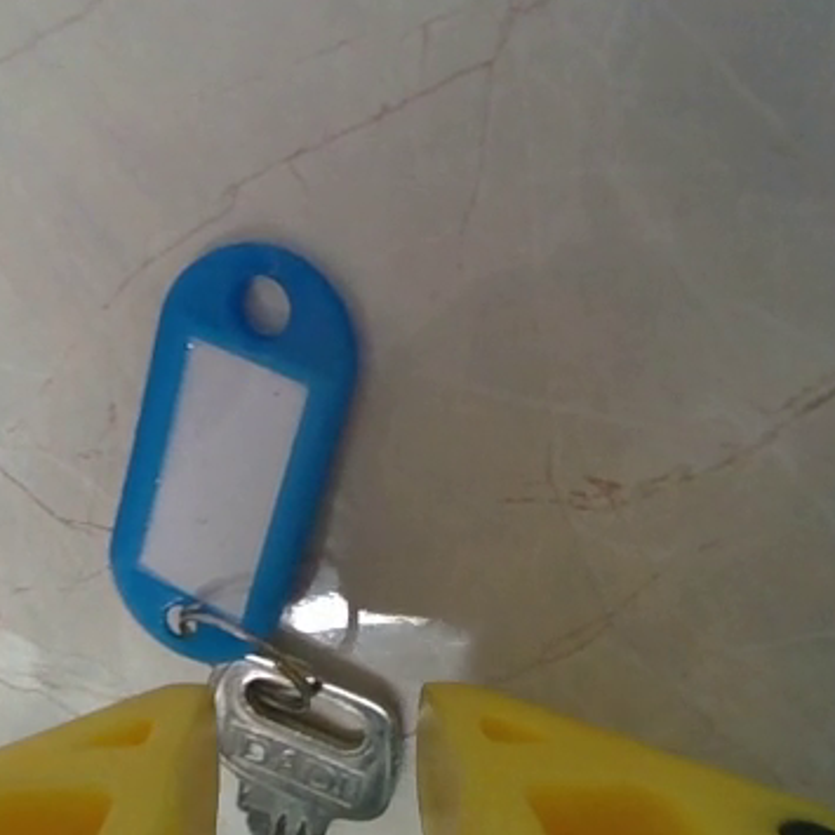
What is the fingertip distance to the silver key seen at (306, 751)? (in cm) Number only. 1.6
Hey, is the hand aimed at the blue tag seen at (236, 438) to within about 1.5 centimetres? no
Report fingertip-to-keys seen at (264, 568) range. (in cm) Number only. 1.8
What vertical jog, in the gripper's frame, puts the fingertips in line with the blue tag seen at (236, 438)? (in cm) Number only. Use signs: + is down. -2.4
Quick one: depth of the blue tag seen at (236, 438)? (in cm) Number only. 9.8
